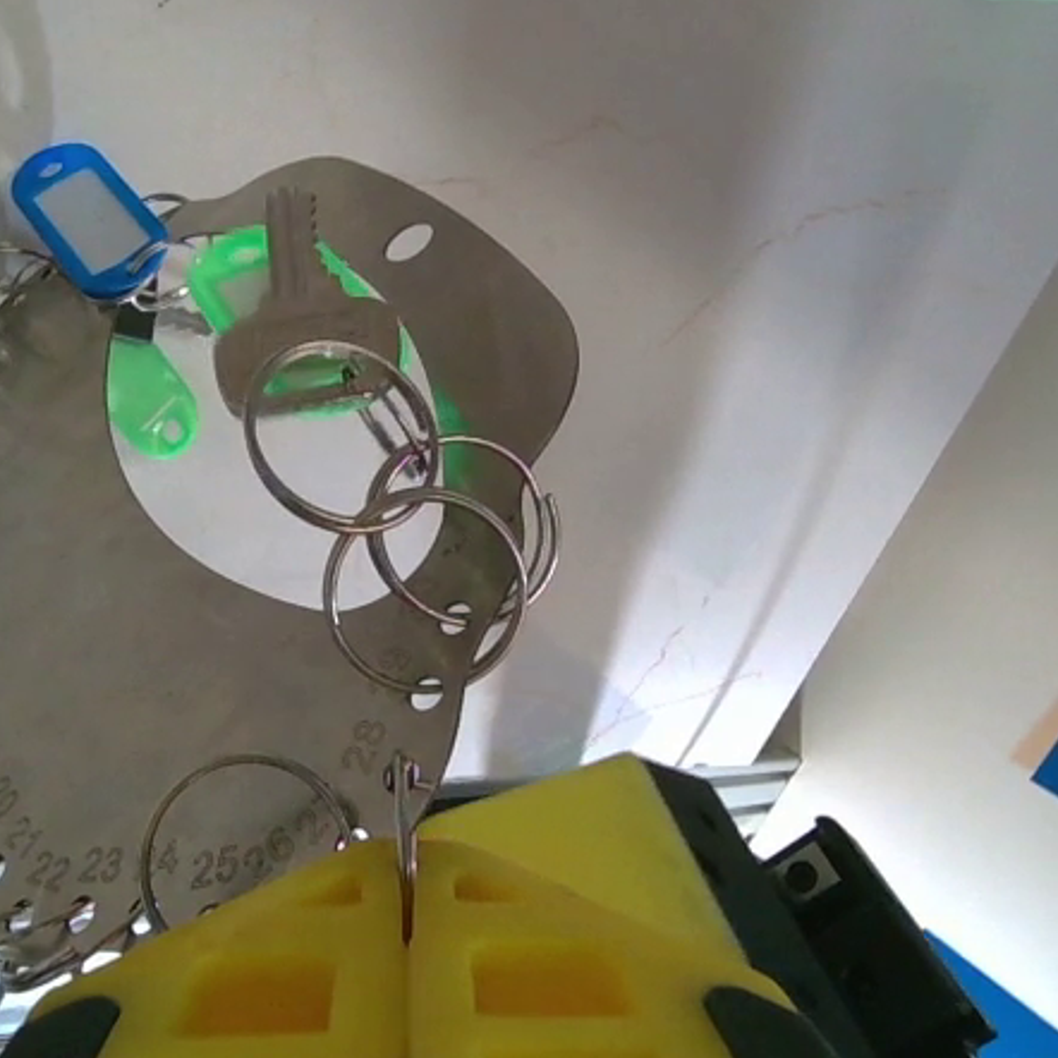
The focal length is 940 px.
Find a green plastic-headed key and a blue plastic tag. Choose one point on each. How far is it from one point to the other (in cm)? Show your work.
Green plastic-headed key: at (154, 403), depth ≈ 24.9 cm
Blue plastic tag: at (89, 214), depth ≈ 19.6 cm
Offset across the image ≈ 3.2 cm
Depth offset = 24.9 − 19.6 = 5.3 cm
Distance = √(offset across the image² + depth offset²) = √(3.2² + 5.3²) = 6.2 cm
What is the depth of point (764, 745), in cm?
68.0
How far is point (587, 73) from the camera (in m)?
0.289
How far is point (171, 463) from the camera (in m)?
0.267
